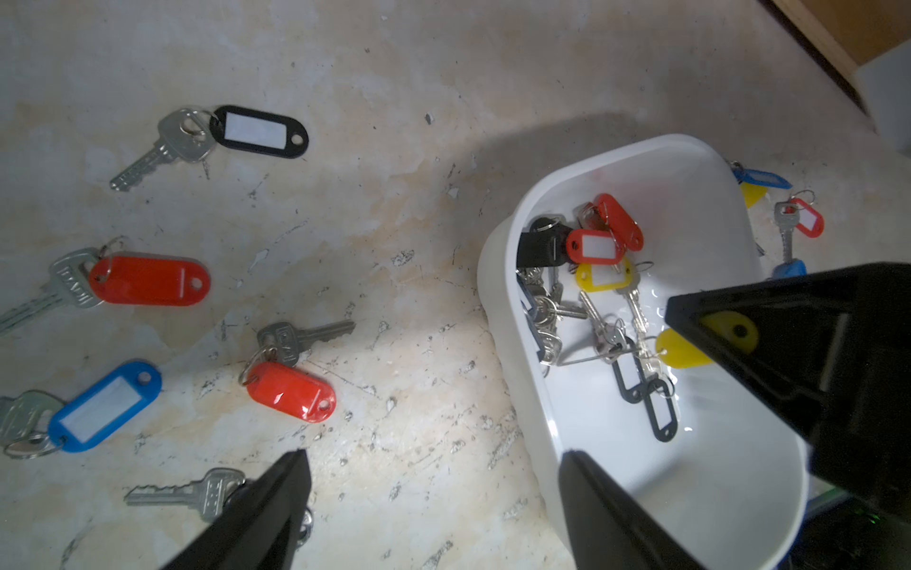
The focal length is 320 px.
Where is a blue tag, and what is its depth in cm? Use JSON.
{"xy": [90, 418], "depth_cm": 15.2}
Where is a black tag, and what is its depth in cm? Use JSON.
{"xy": [267, 133], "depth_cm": 17.7}
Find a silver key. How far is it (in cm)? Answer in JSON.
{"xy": [185, 141], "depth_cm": 16.8}
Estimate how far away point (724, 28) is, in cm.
28.0
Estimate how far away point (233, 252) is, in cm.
17.2
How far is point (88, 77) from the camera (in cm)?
15.8
